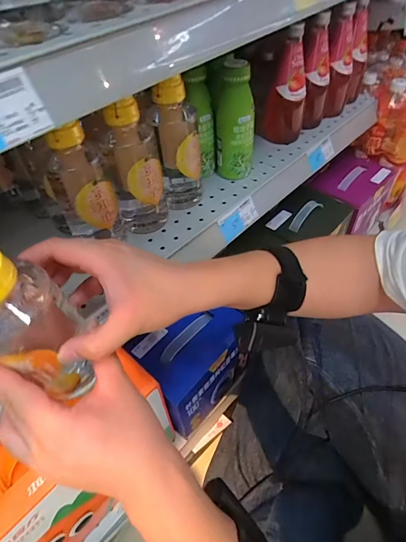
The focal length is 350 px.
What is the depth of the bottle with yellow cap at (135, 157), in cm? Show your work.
Opposite edges: (120, 100), (147, 233)
True span ≈ 17.4 cm
Apparent span = sqrt((147 - 120)^2 + (233 - 100)^2) = 136 px
Depth = focal length * true span / apparent span = 350 * 17.4 / 136 = 44.8 cm
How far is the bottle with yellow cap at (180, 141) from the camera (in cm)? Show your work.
Opposite edges: (166, 79), (190, 206)
True span ≈ 17.7 cm
Apparent span = sqrt((190 - 166)^2 + (206 - 79)^2) = 129 px
Depth = focal length * true span / apparent span = 350 * 17.7 / 129 = 48.0 cm
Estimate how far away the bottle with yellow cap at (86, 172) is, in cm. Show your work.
Opposite edges: (56, 128), (103, 238)
True span ≈ 14.1 cm
Apparent span = sqrt((103 - 56)^2 + (238 - 128)^2) = 120 px
Depth = focal length * true span / apparent span = 350 * 14.1 / 120 = 41.1 cm
